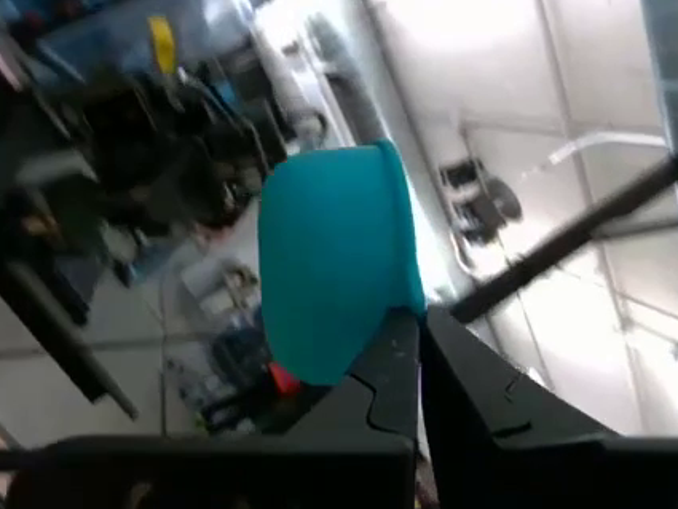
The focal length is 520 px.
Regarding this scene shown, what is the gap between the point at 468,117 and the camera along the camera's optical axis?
3.657 meters

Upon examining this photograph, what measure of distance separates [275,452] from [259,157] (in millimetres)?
347

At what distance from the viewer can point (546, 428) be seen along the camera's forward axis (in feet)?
0.193

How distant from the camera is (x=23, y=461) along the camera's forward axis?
0.524 meters

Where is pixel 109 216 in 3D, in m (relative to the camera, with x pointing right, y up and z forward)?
(-0.158, 0.027, 0.364)

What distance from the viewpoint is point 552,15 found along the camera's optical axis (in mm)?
2534

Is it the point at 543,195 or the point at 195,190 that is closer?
the point at 195,190

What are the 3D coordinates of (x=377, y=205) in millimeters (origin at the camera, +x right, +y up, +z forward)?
(8, 11, 111)

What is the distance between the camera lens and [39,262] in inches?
34.95

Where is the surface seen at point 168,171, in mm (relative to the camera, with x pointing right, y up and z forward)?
(-107, 53, 332)

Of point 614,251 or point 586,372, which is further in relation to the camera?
point 586,372

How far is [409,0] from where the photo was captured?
3514 mm

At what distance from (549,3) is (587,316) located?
206.5 centimetres

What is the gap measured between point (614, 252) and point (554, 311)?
87.6 centimetres

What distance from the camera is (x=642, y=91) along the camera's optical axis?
2309mm

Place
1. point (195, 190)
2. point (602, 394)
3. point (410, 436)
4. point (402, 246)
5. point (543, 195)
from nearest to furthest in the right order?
point (410, 436)
point (402, 246)
point (195, 190)
point (543, 195)
point (602, 394)

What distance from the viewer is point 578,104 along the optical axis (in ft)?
8.849

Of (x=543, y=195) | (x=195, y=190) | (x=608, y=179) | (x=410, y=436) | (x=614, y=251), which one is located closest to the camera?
(x=410, y=436)

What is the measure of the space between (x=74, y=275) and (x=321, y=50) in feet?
11.753

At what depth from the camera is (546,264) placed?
2.222ft

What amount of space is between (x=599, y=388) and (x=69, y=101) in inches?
163.87

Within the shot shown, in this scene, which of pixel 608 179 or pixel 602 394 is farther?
pixel 602 394

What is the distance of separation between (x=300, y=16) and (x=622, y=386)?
3.671 meters
